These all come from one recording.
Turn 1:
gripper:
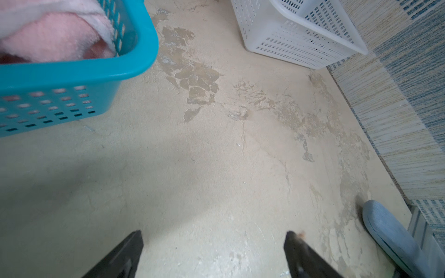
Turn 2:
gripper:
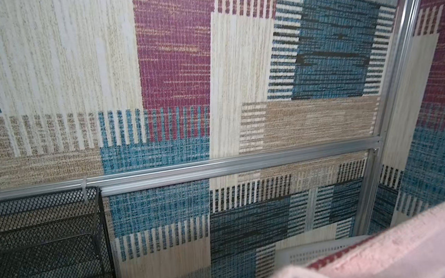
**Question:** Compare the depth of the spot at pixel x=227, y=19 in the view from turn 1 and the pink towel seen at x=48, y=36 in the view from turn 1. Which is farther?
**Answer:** spot at pixel x=227, y=19 in the view from turn 1

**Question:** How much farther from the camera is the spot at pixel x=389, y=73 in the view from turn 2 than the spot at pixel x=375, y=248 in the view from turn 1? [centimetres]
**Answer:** 37.9

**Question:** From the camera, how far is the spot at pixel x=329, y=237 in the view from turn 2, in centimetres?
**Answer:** 77.8

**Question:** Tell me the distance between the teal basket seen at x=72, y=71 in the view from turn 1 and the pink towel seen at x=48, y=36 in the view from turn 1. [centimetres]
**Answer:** 2.2

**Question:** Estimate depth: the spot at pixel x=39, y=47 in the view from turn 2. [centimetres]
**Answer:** 35.9

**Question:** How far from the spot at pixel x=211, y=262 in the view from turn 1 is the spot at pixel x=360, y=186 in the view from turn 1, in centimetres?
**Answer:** 38.3

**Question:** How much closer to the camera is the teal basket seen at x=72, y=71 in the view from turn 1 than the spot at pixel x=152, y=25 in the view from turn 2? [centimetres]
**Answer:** 33.2

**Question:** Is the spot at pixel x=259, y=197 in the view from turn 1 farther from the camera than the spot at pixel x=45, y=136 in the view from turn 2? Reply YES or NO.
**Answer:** NO

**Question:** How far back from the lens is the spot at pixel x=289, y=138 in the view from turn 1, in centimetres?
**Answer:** 30.3

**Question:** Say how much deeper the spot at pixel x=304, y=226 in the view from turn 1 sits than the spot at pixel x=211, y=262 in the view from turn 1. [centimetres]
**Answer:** 7.3

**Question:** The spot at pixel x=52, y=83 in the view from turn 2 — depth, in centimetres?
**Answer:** 37.6

